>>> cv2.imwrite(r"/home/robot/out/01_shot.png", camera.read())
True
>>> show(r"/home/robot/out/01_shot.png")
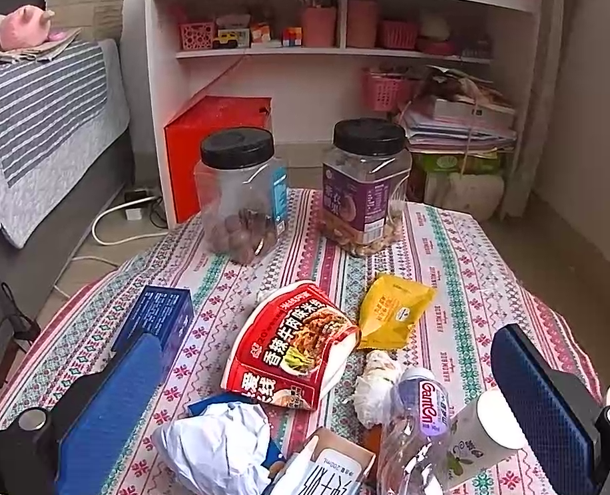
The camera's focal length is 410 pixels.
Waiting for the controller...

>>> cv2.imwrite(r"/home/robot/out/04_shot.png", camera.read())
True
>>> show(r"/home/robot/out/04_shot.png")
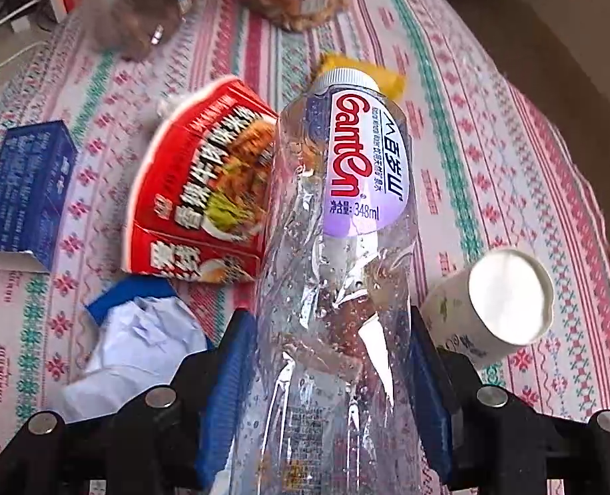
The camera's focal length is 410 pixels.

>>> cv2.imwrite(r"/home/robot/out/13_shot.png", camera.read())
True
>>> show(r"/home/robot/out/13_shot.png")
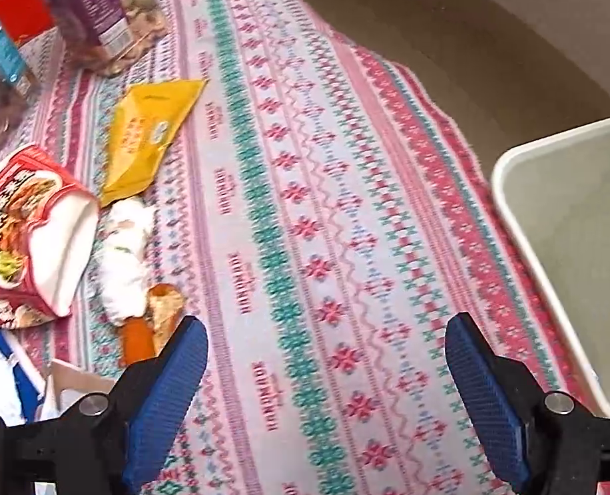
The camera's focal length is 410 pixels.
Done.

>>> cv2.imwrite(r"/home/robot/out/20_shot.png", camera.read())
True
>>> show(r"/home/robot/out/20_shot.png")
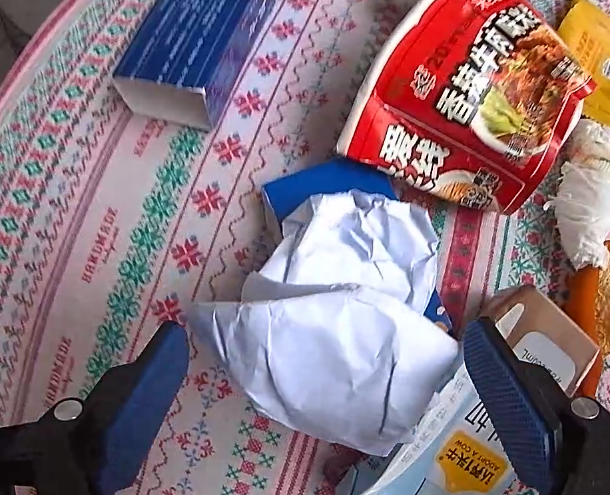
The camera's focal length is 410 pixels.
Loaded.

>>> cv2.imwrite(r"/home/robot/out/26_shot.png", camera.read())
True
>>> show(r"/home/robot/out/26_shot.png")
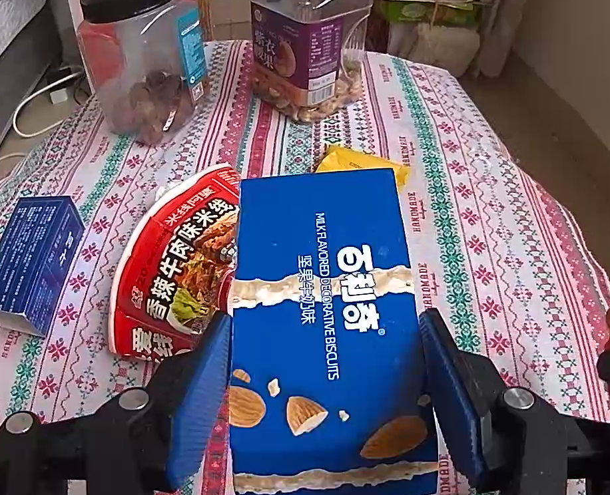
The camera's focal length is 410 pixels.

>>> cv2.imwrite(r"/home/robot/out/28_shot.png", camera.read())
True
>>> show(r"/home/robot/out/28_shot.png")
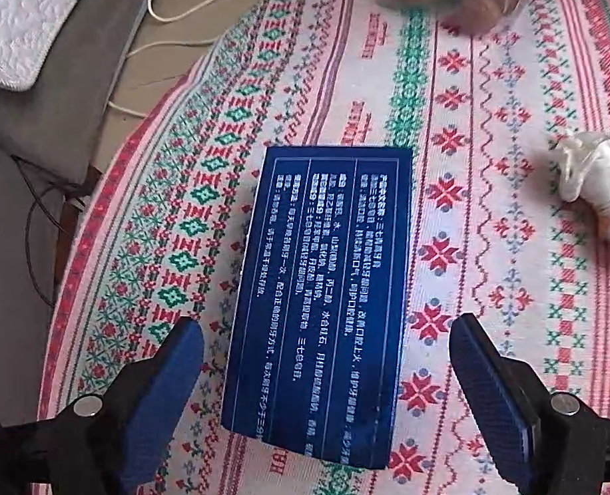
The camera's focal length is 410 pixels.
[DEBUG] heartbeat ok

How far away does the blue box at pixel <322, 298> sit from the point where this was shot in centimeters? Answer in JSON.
{"result_cm": 12.9}
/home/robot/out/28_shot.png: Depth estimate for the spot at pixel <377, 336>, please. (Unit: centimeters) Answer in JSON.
{"result_cm": 12.1}
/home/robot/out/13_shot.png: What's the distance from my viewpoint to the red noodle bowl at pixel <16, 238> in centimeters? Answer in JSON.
{"result_cm": 21.7}
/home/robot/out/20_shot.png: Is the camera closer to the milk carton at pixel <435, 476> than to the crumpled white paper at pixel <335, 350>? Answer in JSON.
{"result": false}
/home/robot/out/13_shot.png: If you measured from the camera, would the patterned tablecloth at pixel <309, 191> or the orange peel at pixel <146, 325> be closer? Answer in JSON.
{"result": "orange peel"}
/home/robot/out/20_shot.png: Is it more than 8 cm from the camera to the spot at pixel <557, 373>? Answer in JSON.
{"result": true}
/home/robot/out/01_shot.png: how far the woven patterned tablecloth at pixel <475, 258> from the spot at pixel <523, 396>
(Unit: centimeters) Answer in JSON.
{"result_cm": 48.6}
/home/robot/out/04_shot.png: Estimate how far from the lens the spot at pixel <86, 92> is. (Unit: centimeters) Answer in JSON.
{"result_cm": 32.6}
